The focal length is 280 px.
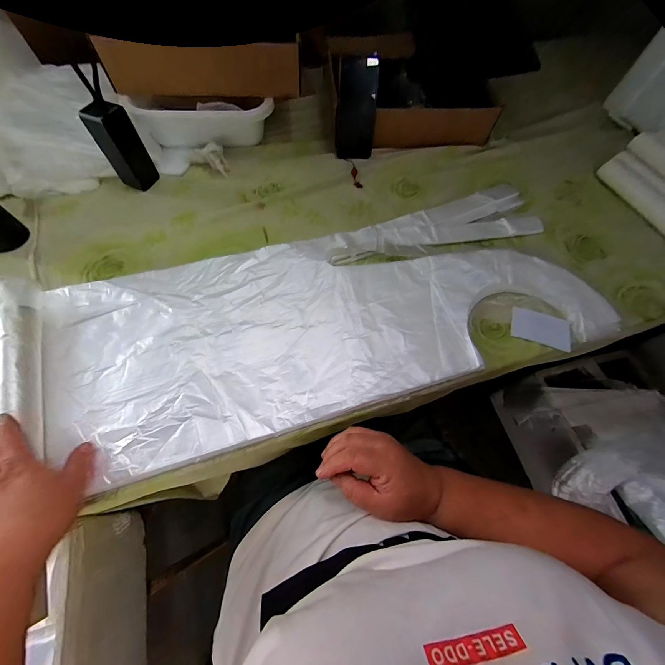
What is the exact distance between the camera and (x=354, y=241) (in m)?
0.50

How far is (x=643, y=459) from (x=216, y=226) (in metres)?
1.14

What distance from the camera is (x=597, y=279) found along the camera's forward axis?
474 millimetres

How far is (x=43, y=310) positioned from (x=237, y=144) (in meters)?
0.48

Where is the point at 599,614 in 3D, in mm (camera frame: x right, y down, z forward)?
(169, 178, 177)

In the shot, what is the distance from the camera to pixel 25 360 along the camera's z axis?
0.36 m

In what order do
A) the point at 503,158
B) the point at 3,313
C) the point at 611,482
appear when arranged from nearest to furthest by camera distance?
the point at 3,313 < the point at 503,158 < the point at 611,482

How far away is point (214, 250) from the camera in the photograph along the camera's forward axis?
1.623ft

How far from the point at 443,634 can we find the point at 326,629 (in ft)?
0.24

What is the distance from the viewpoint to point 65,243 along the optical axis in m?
0.49

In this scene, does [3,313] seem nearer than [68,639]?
No

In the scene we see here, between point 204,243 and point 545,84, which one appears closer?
point 204,243

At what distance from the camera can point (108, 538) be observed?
402 millimetres

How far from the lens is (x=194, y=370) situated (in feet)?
1.28

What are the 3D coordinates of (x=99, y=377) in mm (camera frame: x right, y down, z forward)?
(-319, 62, 384)

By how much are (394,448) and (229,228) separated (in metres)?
0.46

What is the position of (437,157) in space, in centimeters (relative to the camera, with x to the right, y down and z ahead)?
(23.3, -38.7, 62.0)

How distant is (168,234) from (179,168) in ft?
0.65

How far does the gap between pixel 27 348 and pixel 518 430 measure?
3.941ft

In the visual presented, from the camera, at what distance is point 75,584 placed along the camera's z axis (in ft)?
1.12

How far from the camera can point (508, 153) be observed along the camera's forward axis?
2.070 feet

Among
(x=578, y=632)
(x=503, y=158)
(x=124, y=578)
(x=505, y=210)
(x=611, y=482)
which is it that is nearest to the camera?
(x=578, y=632)

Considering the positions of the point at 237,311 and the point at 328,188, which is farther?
the point at 328,188
